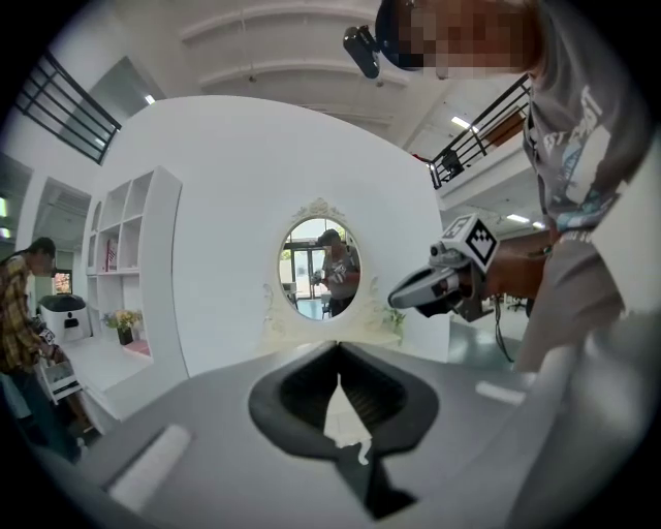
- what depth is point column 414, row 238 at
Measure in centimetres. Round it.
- 95 centimetres from the camera.
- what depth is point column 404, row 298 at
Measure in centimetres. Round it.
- The depth is 21 centimetres.
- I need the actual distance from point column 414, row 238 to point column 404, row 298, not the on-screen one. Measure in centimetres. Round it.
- That's roughly 89 centimetres.
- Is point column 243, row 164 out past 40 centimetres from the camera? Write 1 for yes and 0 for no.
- 1
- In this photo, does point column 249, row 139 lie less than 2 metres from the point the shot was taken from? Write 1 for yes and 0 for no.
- 1
